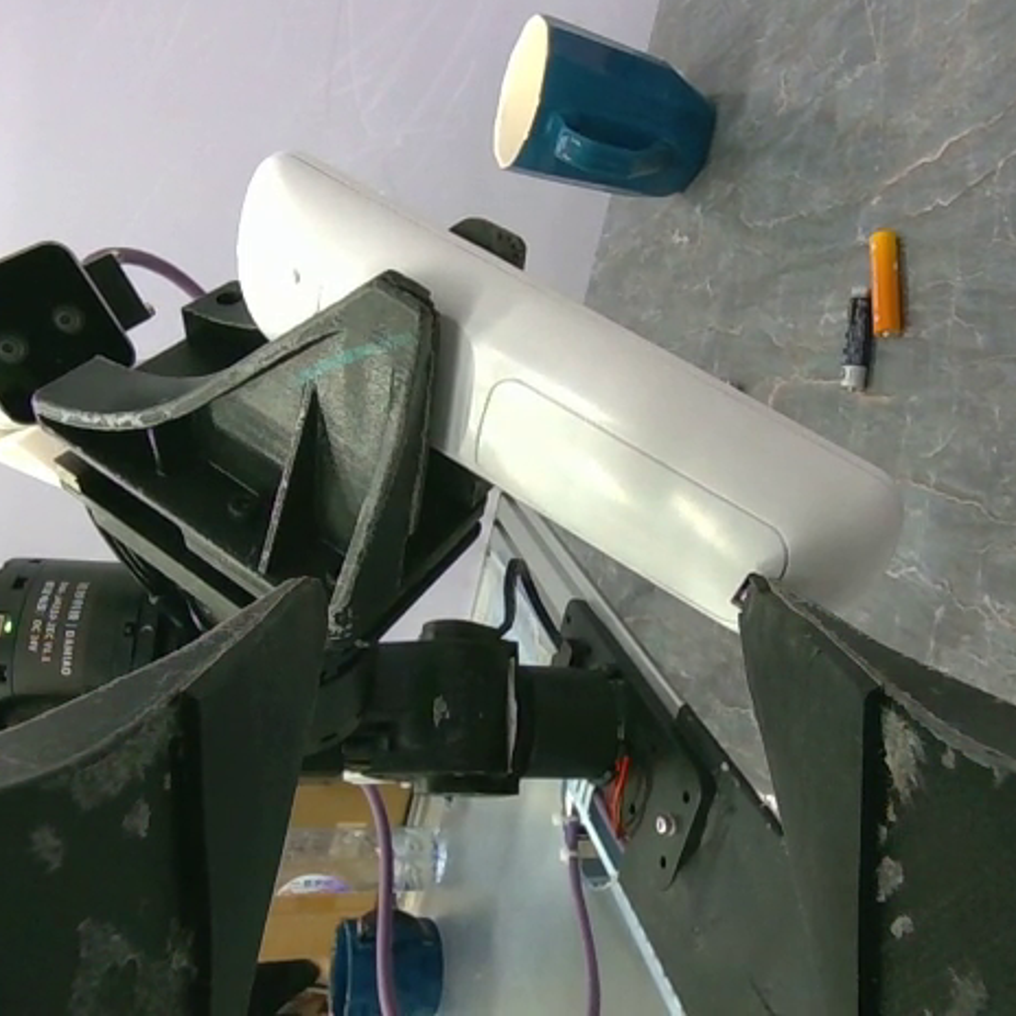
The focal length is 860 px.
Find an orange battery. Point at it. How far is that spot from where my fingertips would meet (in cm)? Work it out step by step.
Where the fingertips would meet: at (528, 596), depth ≈ 14.9 cm
Orange battery: at (887, 320), depth ≈ 33.5 cm
Ahead = object depth - fingertip depth = 33.5 - 14.9 = 18.6 cm
Right of the fingertips ≈ 13.8 cm
Down from the fingertips ≈ -8.5 cm
Total distance = √(ahead² + right² + down²) = √(18.6² + 13.8² + (-8.5)²) = 24.7 cm
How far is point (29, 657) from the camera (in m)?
0.255
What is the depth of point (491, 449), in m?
0.164
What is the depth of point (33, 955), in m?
0.065
